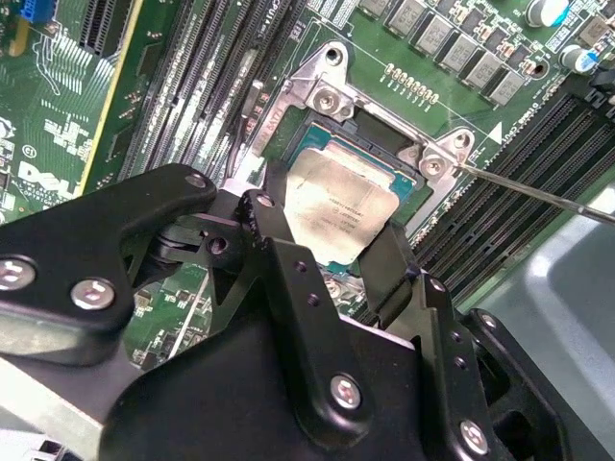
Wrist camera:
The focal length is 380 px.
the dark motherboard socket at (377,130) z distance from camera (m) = 0.138
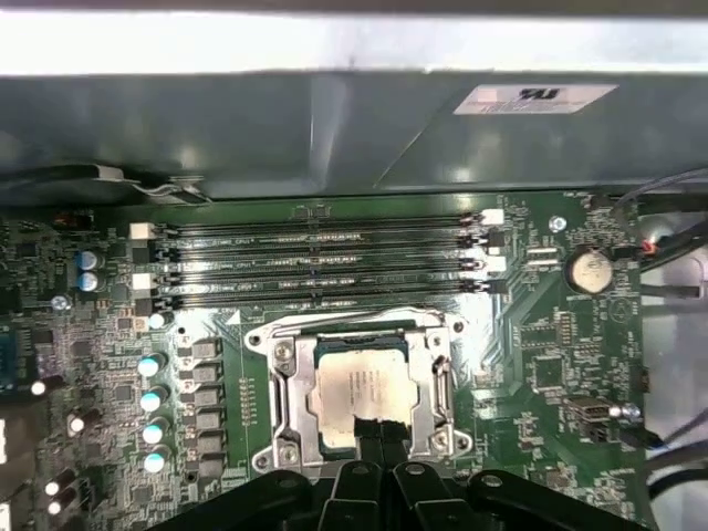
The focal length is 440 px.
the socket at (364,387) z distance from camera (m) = 0.197
